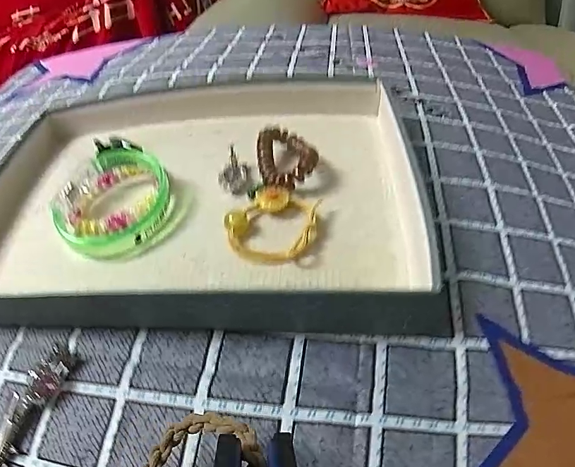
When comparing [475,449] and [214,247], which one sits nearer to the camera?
[475,449]

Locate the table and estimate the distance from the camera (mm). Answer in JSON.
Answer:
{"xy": [509, 253], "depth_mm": 238}

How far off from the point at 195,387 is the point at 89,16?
1.013 meters

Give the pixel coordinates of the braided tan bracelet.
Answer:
[185,465]

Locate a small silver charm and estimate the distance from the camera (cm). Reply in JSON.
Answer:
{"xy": [234, 176], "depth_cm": 27.9}

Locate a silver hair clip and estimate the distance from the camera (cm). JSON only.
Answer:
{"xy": [22, 415], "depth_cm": 17.2}

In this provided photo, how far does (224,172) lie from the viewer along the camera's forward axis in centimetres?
28.1

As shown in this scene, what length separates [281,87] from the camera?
332 millimetres

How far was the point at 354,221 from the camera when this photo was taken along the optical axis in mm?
255

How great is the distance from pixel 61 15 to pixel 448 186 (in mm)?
1370

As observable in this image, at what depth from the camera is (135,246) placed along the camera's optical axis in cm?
24.5

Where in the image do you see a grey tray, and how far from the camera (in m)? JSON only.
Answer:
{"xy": [192, 310], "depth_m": 0.191}

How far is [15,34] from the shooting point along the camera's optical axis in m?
1.092

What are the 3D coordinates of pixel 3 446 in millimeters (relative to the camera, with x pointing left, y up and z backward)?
(138, -95, -157)

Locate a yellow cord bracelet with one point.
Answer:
(273, 235)

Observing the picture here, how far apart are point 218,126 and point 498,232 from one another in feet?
0.722

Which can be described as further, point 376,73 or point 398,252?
point 376,73

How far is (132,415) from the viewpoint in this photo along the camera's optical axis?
0.574ft

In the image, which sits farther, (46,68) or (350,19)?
(350,19)

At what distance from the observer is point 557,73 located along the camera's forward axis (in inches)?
17.75

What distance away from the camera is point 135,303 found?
18.9cm

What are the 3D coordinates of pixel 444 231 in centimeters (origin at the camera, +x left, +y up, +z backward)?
(-9.4, 0.5, -24.9)

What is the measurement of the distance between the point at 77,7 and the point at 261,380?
147.1 centimetres
